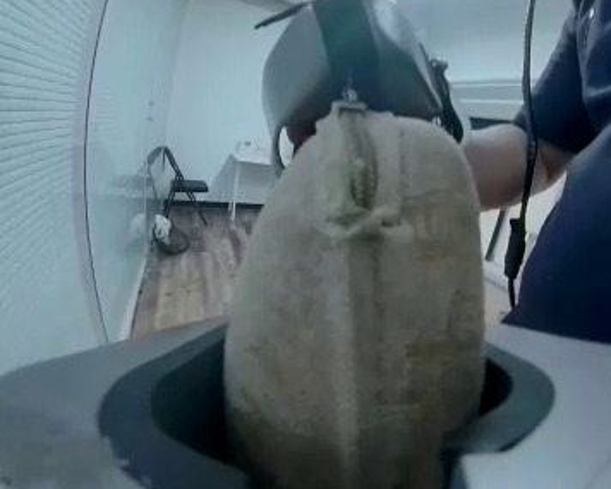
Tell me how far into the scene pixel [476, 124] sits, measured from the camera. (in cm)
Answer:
Roughly 269.8 centimetres
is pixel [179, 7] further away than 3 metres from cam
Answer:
No
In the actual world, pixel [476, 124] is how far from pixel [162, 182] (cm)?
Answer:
Roughly 384.6 centimetres
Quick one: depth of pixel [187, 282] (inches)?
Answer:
Roughly 71.6 inches
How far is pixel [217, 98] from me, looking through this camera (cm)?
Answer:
Roughly 258.5 centimetres
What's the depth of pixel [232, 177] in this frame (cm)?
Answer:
Roughly 313.0 centimetres
